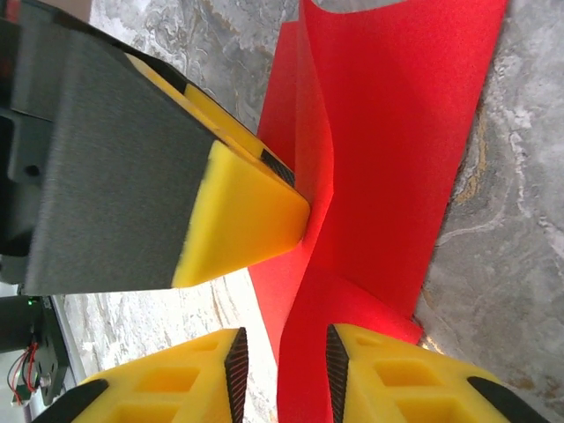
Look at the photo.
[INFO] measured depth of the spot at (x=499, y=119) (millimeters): 95
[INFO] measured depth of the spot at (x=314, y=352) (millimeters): 129
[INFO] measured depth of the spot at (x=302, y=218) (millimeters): 104
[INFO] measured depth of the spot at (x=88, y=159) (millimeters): 71
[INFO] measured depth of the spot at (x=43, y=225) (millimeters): 73
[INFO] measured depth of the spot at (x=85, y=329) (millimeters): 314
